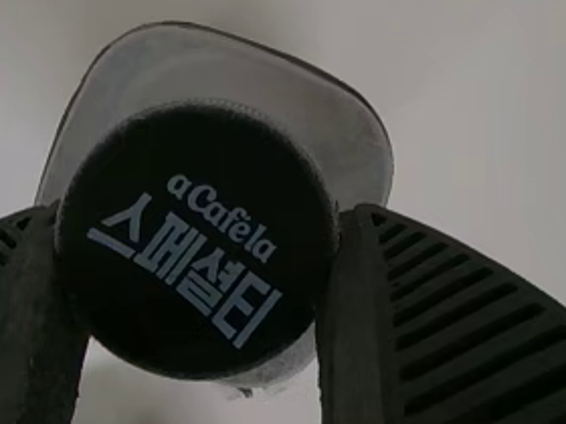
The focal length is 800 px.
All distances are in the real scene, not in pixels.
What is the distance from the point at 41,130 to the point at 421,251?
0.192 m

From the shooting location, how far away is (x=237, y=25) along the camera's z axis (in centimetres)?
26.5

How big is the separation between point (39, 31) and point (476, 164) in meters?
0.155

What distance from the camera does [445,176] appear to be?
274mm

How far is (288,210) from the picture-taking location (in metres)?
0.102

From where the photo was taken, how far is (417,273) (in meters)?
0.101

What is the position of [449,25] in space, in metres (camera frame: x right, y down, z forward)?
(0.056, -0.063, 0.268)

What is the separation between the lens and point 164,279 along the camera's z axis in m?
0.103

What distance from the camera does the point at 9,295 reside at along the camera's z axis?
96mm

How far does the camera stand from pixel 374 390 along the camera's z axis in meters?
0.081

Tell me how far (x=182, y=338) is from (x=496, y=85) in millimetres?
197

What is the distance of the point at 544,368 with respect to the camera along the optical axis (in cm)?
8.2

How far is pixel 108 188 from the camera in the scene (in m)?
0.101

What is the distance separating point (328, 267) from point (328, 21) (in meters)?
0.177

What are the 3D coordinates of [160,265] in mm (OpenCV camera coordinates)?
(-16, 7, 102)

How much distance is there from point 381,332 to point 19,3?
0.215 m

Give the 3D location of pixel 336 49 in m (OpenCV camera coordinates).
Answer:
(0.018, -0.055, 0.268)

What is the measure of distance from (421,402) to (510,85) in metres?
0.211
